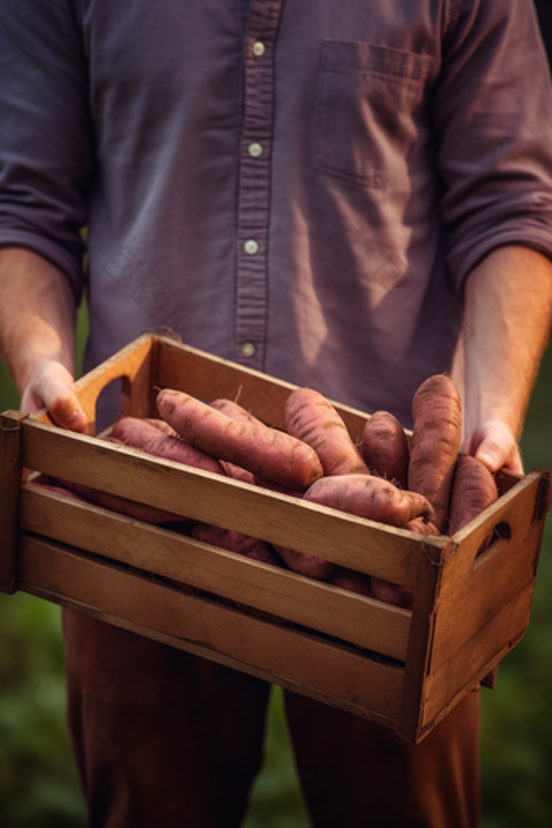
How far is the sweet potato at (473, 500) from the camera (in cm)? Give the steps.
Edges: (463, 455), (451, 536)
Real span ≈ 7.2 cm
Apparent span = sqrt((463 - 451)^2 + (536 - 455)^2) = 82 px
Focal length ≈ 2080 px
Distance from the camera = focal length * real span / apparent span = 2080 * 7.2 / 82 = 182.6 cm
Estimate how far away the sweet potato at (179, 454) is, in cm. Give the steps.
Edges: (143, 447), (225, 472)
Real span ≈ 7.7 cm
Apparent span = sqrt((225 - 143)^2 + (472 - 447)^2) = 86 px
Distance from the camera = focal length * real span / apparent span = 2080 * 7.7 / 86 = 186.2 cm
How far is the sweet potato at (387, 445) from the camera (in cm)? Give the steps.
Edges: (386, 411), (385, 478)
Real span ≈ 6.1 cm
Apparent span = sqrt((386 - 385)^2 + (478 - 411)^2) = 67 px
Distance from the camera = focal length * real span / apparent span = 2080 * 6.1 / 67 = 189.4 cm
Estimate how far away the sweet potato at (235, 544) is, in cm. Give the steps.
Edges: (190, 533), (278, 563)
Real span ≈ 8.1 cm
Apparent span = sqrt((278 - 190)^2 + (563 - 533)^2) = 93 px
Distance from the camera = focal length * real span / apparent span = 2080 * 8.1 / 93 = 181.2 cm
